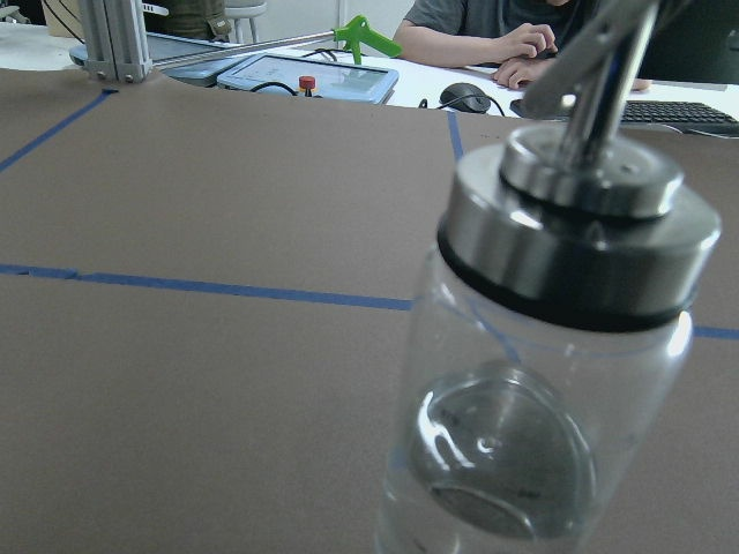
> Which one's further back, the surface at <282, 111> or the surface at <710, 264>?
the surface at <282, 111>
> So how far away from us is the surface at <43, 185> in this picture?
42.9 cm
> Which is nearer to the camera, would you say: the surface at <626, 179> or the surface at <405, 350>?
the surface at <626, 179>
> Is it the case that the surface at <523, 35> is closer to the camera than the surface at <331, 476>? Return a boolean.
false
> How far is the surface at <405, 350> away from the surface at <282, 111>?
40.9 cm
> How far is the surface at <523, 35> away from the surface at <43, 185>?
102.8 cm
